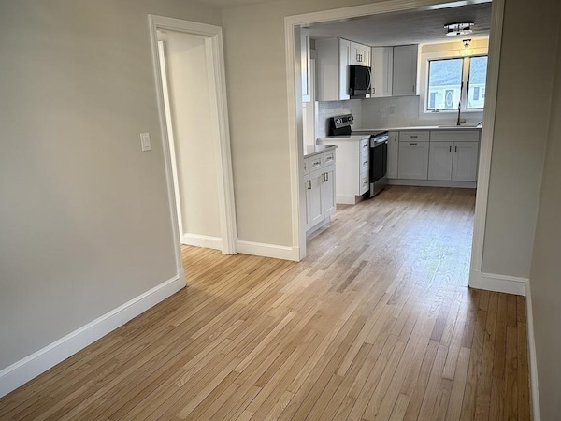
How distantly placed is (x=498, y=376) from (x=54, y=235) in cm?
262

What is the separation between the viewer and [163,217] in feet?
10.4

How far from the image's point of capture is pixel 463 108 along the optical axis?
695 centimetres

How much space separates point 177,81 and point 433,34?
366cm

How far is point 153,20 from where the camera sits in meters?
2.92

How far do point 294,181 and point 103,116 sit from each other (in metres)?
1.74

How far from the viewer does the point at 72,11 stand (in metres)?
2.40

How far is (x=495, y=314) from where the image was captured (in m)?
2.83

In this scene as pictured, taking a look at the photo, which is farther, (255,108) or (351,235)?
(351,235)

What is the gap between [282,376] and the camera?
229 centimetres

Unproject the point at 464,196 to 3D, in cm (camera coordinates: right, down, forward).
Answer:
(273, -20, 610)

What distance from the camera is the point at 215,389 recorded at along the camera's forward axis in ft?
7.24

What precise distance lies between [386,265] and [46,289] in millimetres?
2724

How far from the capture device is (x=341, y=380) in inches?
88.0

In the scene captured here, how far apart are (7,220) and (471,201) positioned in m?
5.54

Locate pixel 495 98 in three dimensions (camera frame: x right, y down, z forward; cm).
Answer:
(148, -77, 284)

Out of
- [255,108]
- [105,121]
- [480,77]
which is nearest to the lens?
[105,121]

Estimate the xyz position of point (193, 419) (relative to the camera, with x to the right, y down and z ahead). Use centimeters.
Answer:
(-43, 103, 200)

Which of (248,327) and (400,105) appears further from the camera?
(400,105)

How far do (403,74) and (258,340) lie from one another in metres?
5.66

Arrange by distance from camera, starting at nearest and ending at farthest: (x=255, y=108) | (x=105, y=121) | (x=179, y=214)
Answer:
(x=105, y=121), (x=255, y=108), (x=179, y=214)

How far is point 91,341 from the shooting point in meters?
2.68

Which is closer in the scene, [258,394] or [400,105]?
[258,394]
